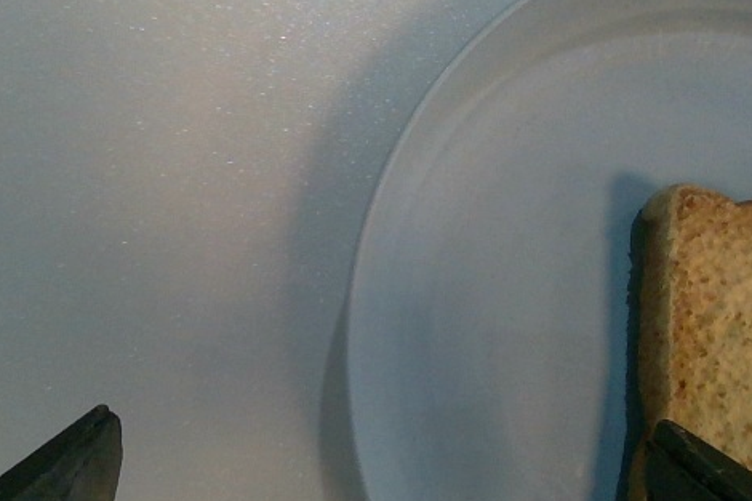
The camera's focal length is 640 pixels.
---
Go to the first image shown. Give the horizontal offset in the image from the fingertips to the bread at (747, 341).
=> 8.8 cm right.
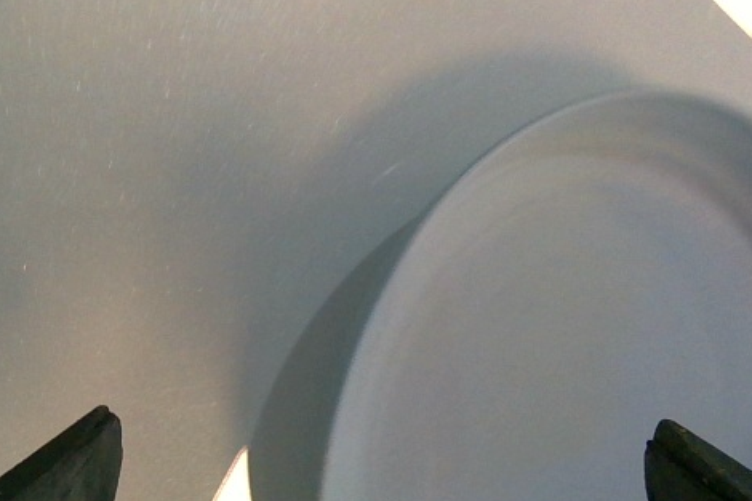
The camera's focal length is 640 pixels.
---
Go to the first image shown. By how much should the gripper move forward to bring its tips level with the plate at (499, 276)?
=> 6.1 cm.
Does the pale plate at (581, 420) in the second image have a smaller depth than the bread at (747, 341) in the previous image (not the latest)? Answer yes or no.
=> No.
